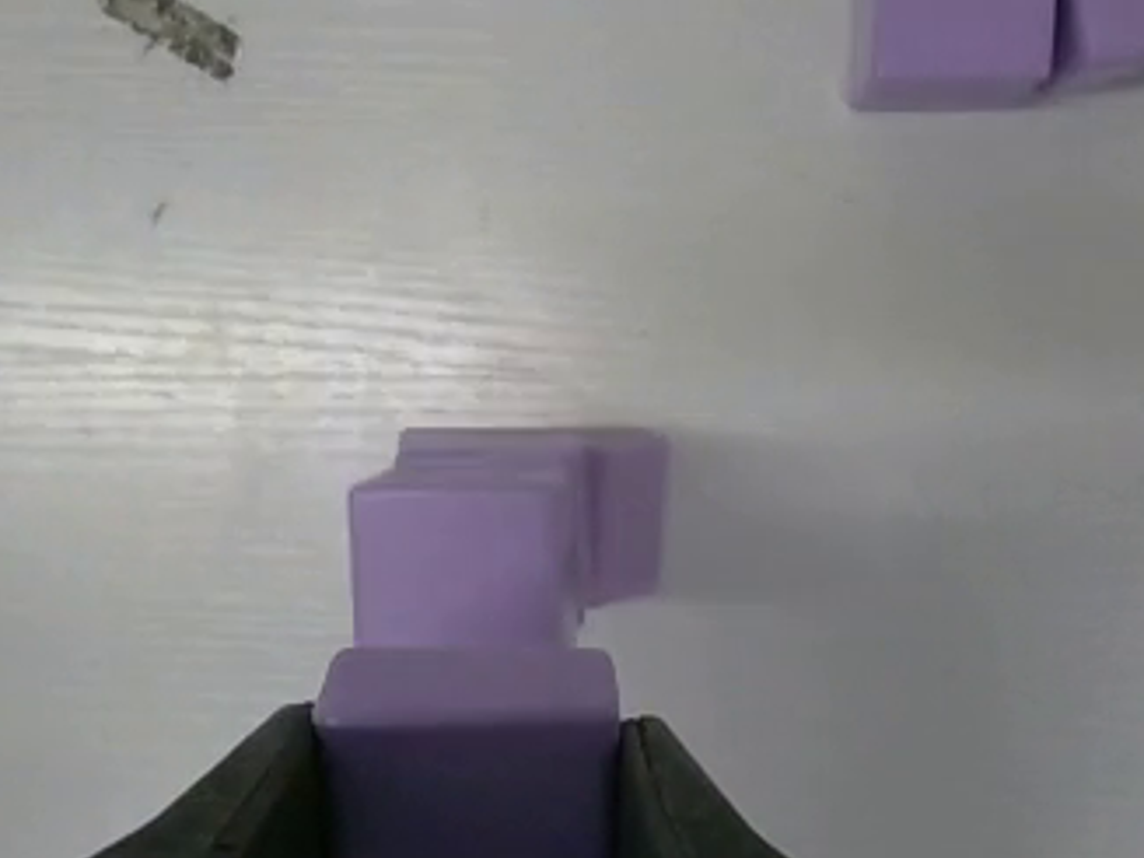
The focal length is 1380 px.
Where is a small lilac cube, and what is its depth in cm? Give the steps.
Location: (956, 5)
Opposite edges: (855, 0), (1054, 0)
Size in the image = 1054 - 855 = 199 px
True size ≈ 3.2 cm
Depth = focal length · true size / size in the image = 1380 · 3.2 / 199 = 22.2 cm
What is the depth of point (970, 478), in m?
0.265
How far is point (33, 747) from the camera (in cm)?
29.4
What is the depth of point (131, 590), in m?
0.287
